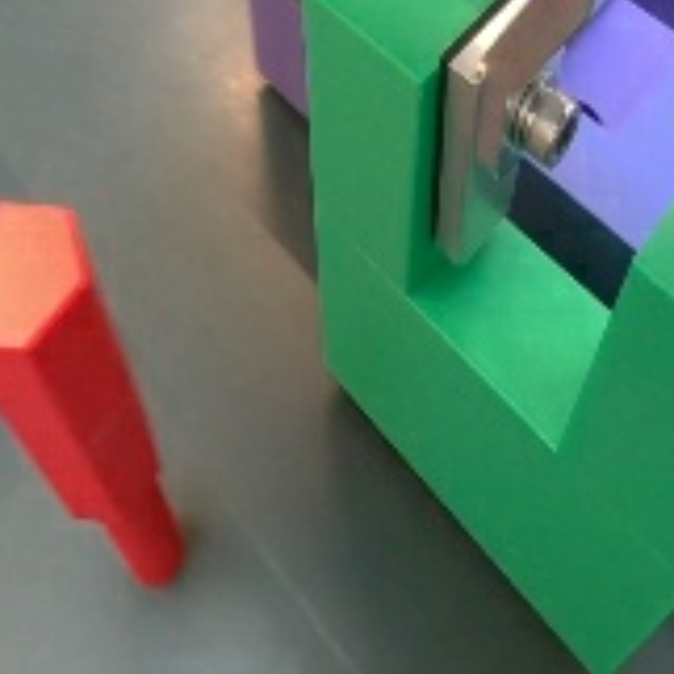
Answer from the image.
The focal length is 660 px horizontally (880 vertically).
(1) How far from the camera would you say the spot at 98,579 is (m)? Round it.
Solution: 0.18
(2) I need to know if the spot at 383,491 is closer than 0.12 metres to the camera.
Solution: No
